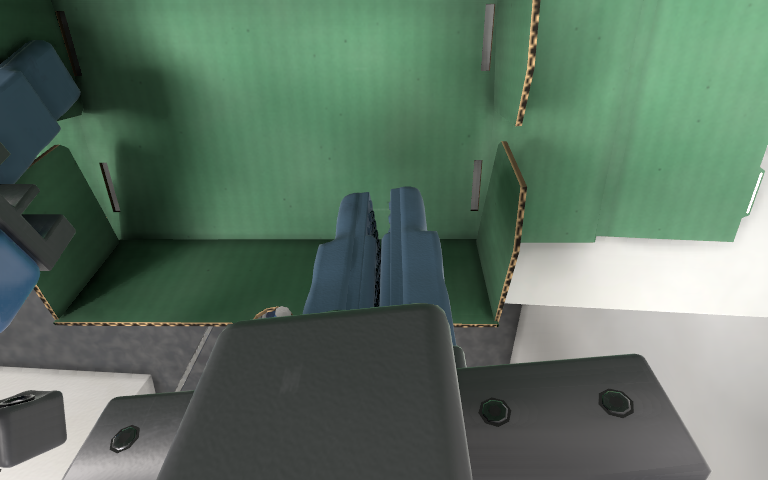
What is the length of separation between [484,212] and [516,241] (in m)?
0.058

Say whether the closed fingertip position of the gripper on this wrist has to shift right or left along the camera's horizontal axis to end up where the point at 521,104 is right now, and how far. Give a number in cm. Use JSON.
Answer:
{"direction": "right", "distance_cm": 5.8}

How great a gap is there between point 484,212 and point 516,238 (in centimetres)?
5.8

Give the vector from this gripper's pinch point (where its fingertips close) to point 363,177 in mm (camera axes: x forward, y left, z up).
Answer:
(91, 13, 30)

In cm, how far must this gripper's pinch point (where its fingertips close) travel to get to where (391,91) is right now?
10.2

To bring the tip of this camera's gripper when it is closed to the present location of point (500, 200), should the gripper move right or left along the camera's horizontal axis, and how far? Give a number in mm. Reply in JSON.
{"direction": "right", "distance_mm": 57}

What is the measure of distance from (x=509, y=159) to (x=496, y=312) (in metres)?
0.074

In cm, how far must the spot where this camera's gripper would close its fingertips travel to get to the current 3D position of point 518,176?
6.9

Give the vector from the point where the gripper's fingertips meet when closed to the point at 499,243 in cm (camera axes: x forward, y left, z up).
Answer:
(5.1, -5.6, -0.8)

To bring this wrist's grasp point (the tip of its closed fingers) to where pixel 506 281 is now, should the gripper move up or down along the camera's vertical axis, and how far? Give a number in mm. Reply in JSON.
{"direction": "down", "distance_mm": 26}

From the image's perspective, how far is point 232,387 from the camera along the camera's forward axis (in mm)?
49

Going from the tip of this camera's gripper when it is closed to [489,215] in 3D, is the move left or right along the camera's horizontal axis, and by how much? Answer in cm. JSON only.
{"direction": "right", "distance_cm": 5.7}

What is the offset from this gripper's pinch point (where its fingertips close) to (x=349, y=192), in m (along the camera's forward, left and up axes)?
(0.095, 0.021, 0.022)

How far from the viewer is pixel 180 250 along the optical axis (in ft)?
0.852

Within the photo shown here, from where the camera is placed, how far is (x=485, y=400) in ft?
0.220

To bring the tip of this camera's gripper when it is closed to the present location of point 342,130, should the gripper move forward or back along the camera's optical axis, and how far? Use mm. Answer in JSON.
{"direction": "forward", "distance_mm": 80}

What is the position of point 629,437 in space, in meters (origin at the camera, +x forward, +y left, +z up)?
(0.059, -0.034, -0.027)

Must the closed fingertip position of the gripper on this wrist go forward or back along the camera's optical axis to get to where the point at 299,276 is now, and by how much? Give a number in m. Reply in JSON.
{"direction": "forward", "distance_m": 0.082}

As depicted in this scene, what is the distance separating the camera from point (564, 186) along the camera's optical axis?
0.248 m

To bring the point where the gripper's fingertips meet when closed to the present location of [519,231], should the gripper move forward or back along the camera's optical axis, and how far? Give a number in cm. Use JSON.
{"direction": "forward", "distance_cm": 2.8}
